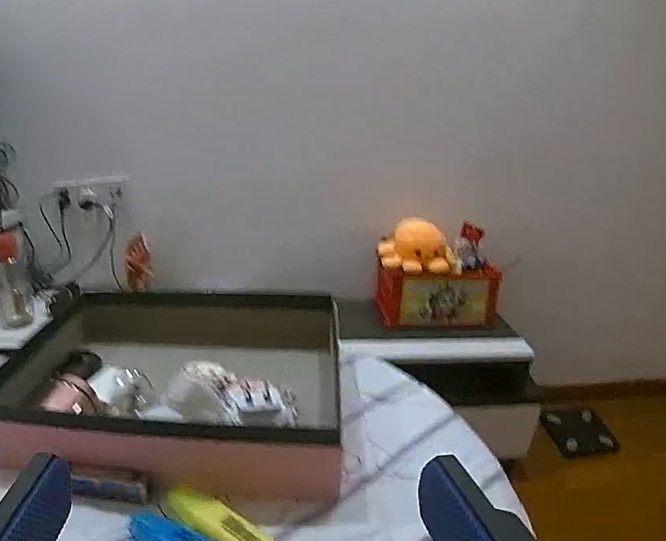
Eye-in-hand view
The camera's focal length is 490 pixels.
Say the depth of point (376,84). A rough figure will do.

around 1.3 m

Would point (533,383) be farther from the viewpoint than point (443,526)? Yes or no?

yes

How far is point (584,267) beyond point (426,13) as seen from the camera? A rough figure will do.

around 0.3 m

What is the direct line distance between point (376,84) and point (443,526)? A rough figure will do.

around 1.4 m

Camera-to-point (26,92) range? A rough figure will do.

around 1.2 m

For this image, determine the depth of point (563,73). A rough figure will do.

around 1.4 m

